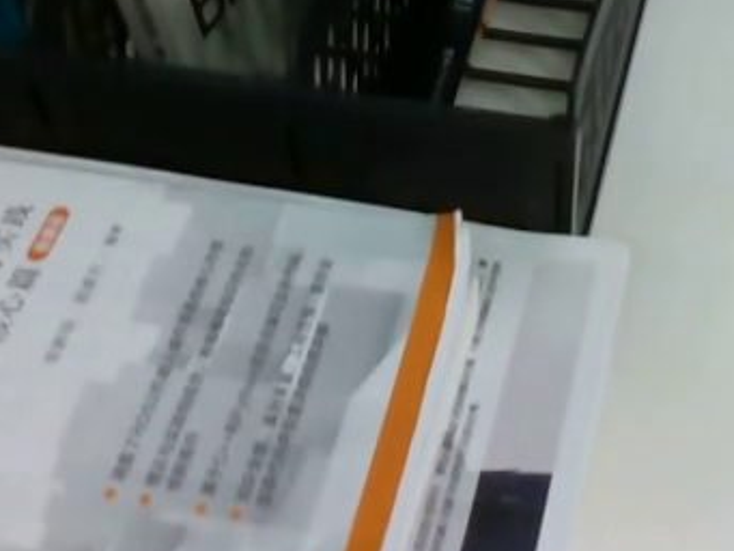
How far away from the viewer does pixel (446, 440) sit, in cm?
Maybe 34.8 centimeters.
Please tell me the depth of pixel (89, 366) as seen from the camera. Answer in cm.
33.7 centimeters from the camera.
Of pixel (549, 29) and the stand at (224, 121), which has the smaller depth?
Going with the stand at (224, 121).
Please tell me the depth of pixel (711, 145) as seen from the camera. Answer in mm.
Approximately 469 millimeters.
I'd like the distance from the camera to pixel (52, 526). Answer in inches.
12.2 inches.
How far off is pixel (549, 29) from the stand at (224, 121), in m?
That's roughly 0.177 meters.
